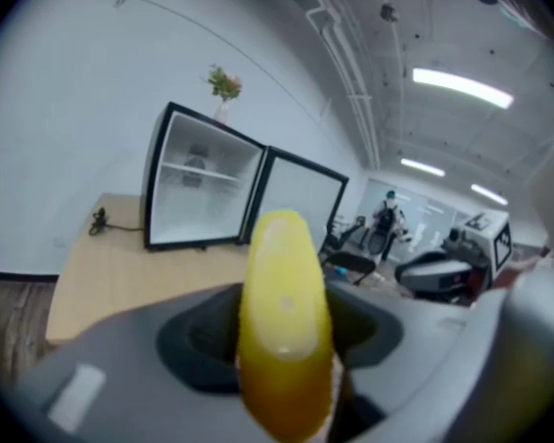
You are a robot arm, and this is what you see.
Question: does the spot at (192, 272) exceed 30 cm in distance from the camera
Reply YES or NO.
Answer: YES

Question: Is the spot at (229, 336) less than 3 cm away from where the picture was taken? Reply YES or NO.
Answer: NO

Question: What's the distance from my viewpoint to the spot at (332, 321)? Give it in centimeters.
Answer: Depth: 7.8 cm.

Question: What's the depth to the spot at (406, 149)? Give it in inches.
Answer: 118.3 in.

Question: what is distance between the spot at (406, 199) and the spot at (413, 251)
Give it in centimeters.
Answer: My estimate is 169.4 cm.

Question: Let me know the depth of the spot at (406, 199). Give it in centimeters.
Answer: Approximately 374.0 cm.

